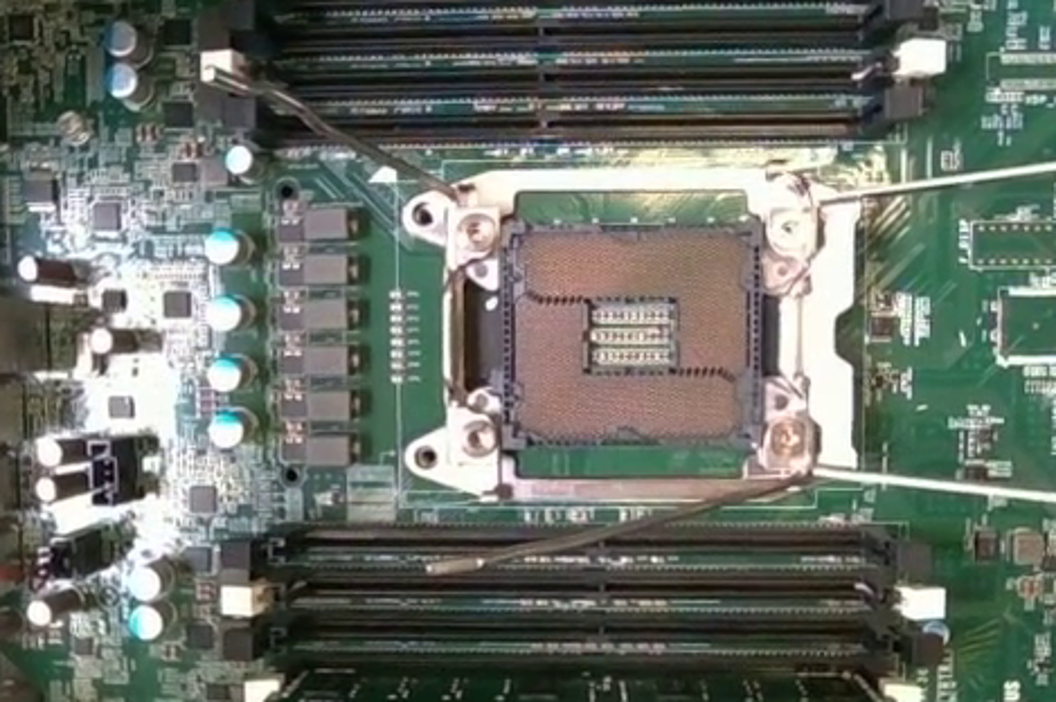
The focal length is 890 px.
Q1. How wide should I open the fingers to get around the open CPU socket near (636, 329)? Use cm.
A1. 8.7 cm or so.

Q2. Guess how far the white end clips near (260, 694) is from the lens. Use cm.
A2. 19.5 cm.

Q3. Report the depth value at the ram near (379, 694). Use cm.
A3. I'd estimate 19.4 cm.

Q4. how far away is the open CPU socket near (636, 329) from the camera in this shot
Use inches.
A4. It's about 8.1 in away.

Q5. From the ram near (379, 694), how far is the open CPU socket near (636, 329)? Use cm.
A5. It's about 10.0 cm.

